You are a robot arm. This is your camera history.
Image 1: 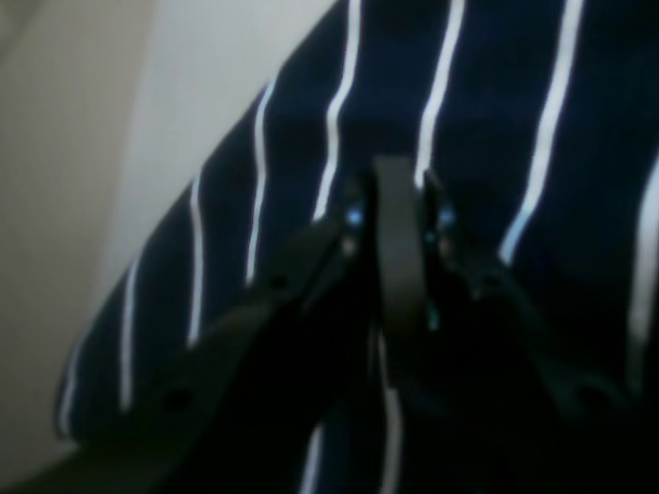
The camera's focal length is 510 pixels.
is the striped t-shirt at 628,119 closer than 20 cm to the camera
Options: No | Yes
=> Yes
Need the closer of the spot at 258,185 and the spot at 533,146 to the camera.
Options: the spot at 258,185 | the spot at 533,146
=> the spot at 533,146
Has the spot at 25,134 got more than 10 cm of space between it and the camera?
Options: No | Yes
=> Yes
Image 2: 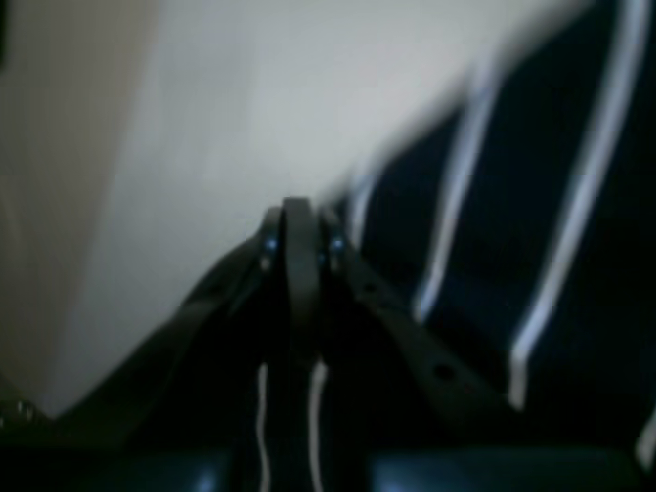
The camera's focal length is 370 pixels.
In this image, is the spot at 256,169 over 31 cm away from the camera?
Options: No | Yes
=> No
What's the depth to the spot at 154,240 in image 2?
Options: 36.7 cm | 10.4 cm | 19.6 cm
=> 19.6 cm
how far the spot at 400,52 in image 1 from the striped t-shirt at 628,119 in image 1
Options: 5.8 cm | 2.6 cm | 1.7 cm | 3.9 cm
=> 5.8 cm
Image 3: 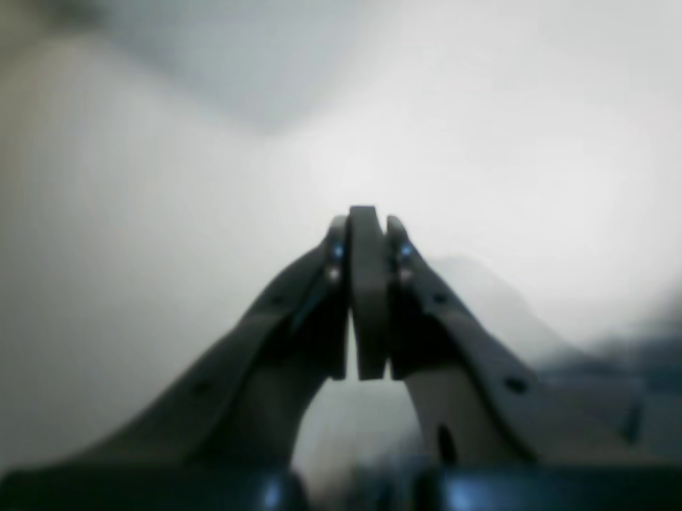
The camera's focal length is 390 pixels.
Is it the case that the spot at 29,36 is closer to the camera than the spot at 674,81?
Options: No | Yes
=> No
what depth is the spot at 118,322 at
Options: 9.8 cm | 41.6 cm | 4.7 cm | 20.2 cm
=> 20.2 cm
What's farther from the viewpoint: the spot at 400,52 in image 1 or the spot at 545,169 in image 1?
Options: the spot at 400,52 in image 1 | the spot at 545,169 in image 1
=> the spot at 400,52 in image 1
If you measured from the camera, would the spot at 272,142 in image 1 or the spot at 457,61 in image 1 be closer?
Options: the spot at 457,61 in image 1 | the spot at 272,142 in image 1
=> the spot at 457,61 in image 1
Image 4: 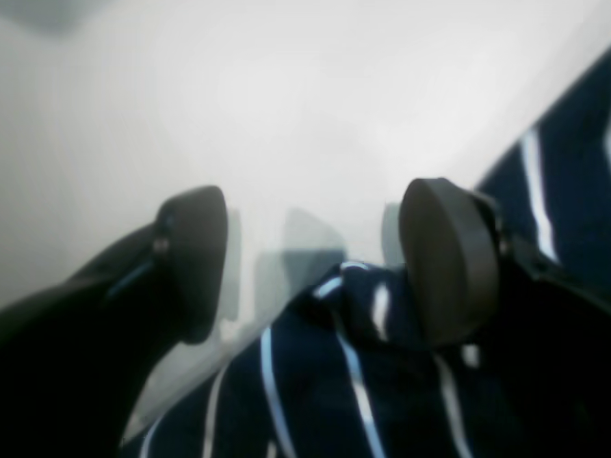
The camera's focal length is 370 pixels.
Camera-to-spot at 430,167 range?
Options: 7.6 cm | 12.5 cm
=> 12.5 cm
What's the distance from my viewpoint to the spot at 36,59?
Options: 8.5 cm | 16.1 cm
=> 16.1 cm
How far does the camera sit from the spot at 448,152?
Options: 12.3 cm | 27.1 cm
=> 12.3 cm
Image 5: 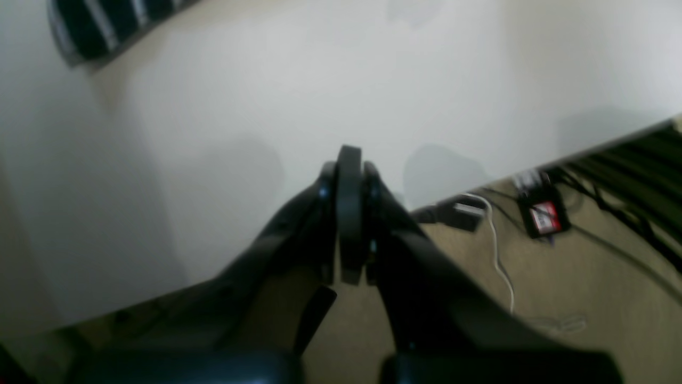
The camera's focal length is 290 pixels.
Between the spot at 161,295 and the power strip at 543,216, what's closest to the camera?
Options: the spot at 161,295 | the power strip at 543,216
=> the spot at 161,295
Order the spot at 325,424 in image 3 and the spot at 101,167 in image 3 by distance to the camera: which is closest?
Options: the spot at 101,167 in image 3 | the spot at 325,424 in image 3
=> the spot at 325,424 in image 3
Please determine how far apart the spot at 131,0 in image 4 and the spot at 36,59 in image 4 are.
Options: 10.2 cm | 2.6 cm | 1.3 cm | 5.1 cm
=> 5.1 cm
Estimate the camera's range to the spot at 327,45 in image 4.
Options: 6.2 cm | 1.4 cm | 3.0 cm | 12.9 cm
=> 12.9 cm
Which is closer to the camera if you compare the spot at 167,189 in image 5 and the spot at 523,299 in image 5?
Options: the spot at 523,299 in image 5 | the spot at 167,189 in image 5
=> the spot at 167,189 in image 5
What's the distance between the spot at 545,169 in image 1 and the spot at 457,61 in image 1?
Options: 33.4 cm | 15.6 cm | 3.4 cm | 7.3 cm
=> 3.4 cm
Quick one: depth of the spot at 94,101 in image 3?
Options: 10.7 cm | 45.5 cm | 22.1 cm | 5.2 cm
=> 22.1 cm
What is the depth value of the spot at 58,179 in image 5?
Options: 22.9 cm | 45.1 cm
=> 22.9 cm
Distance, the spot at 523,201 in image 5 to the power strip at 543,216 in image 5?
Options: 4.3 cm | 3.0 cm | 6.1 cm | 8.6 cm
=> 6.1 cm
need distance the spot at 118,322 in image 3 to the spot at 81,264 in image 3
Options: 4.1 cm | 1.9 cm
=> 4.1 cm
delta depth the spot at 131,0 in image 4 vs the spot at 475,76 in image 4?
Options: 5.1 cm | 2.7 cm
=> 2.7 cm
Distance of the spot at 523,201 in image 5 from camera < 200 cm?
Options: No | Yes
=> Yes
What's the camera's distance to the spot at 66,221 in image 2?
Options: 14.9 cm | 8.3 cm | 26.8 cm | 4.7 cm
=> 26.8 cm
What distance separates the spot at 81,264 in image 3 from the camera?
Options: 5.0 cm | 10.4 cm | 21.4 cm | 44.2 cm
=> 21.4 cm
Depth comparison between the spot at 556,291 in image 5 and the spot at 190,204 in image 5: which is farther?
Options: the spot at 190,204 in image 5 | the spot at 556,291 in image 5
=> the spot at 556,291 in image 5
